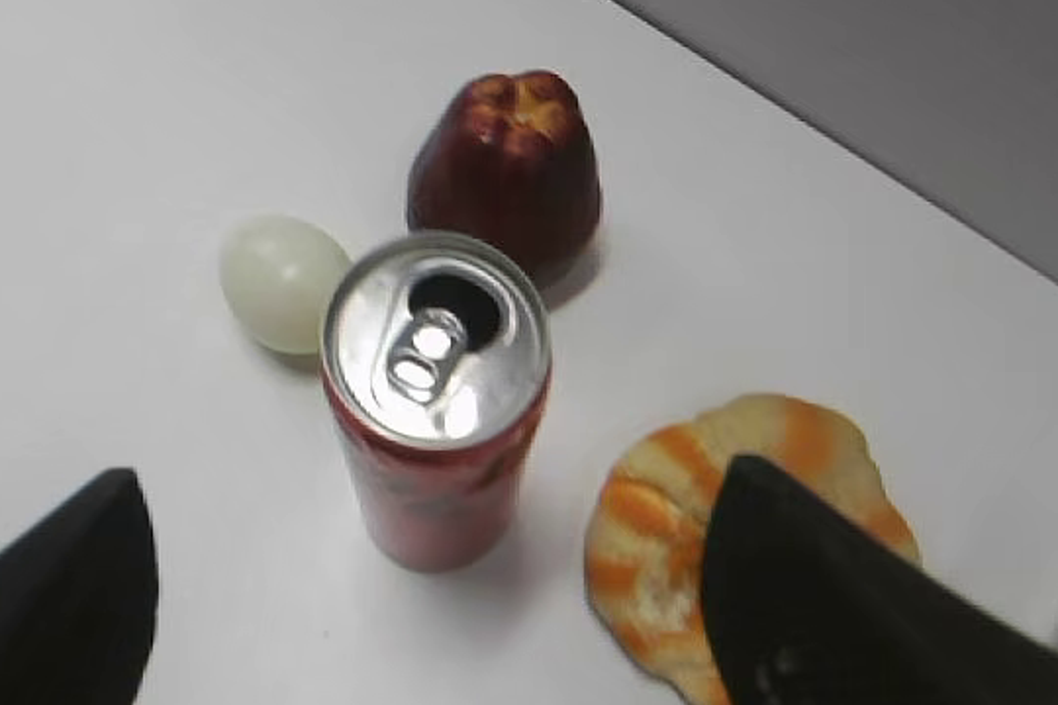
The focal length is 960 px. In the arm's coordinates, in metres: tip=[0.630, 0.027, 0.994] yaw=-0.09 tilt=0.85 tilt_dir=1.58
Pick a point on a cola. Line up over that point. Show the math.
Cola: pixel (437, 400)
Spot straight below the gripper: (499, 685)
Offset right in the picture ≈ -0.008 m
Offset up in the picture ≈ 0.052 m
Picture right, in the arm's axes = (cos(yaw), sin(yaw)) = (cos(-0.09), sin(-0.09)) = (0.996, -0.090)
Picture up, in the arm's axes = (-sin(yaw), cos(yaw)) = (0.090, 0.996)
Move = offset right × picture right + offset up × picture up = -0.008 × (0.996, -0.090) + 0.052 × (0.090, 0.996) = (-0.003, 0.053) m
Target = tip + move = (0.630, 0.027) + (-0.003, 0.053) = (0.627, 0.080) m
Distance to move = √((-0.003)² + 0.053²) = 0.053 m
Lined up to begin with (within 0.02 m)? 0.053 ≥ 0.02, so no
